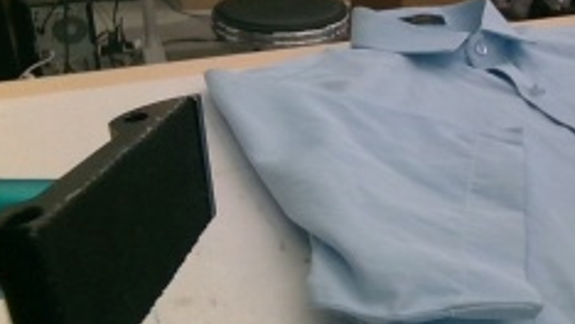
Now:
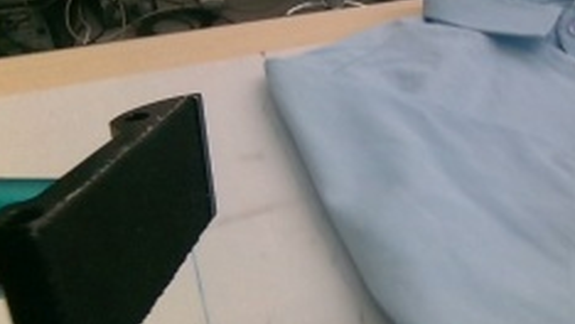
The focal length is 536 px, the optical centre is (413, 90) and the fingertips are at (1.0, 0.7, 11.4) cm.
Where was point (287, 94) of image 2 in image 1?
[225, 93]
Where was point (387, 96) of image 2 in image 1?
[313, 93]
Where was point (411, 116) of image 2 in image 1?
[334, 106]
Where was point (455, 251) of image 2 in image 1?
[364, 186]
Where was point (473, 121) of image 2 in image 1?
[387, 110]
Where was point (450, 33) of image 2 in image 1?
[373, 54]
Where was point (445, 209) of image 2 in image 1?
[358, 164]
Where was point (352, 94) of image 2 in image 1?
[283, 92]
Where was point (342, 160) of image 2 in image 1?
[271, 134]
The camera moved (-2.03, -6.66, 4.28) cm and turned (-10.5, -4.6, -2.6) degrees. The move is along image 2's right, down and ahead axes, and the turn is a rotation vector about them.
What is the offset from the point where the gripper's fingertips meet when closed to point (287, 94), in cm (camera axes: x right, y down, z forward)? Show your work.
In image 1: (225, 93)
Lens distortion: small
Corrected for the turn = (225, 93) rotated by (10.5, 4.6, 2.6) degrees = (272, -13)
Parallax in y = -13 - 94 = -107 px
Pixels from centre = -13 - 90 = -103 px
Depth = (focal length * move down - pixels from centre * move ahead) / parallax = (536 * (-6.66) - (-103) * 4.28) / (-107) = (-3569.76 - (-440.84)) / (-107) = -3128.92 / (-107) = 29.2 cm
Right of the camera = (x - centre x) * depth / focal length = (287 - 413) * 29.2 / 536 = -6.9 cm
Down from the camera = (y - centre y) * depth / focal length = (94 - 90) * 29.2 / 536 = 0.2 cm
From the fingertips = (right, down, depth) - fingertips = (-6.9, 0.2, 29.2) - (1.0, 0.7, 11.4) = (-7.9, -0.5, 17.8) cm
Would closing now pinch that exact spot? no
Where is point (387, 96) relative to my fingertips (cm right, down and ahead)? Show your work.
In image 1: (313, 93)
Lens distortion: small
Corrected for the turn = (313, 93) rotated by (10.5, 4.6, 2.6) degrees = (358, -9)
Parallax in y = -9 - 96 = -105 px
Pixels from centre = -9 - 90 = -99 px
Depth = (focal length * move down - pixels from centre * move ahead) / parallax = (536 * (-6.66) - (-99) * 4.28) / (-105) = (-3569.76 - (-423.72)) / (-105) = -3146.04 / (-105) = 30.0 cm
Right of the camera = (x - centre x) * depth / focal length = (387 - 413) * 30.0 / 536 = -1.5 cm
Down from the camera = (y - centre y) * depth / focal length = (96 - 90) * 30.0 / 536 = 0.3 cm
From the fingertips = (right, down, depth) - fingertips = (-1.5, 0.3, 30.0) - (1.0, 0.7, 11.4) = (-2.5, -0.4, 18.6) cm
Would closing now pinch that exact spot? no
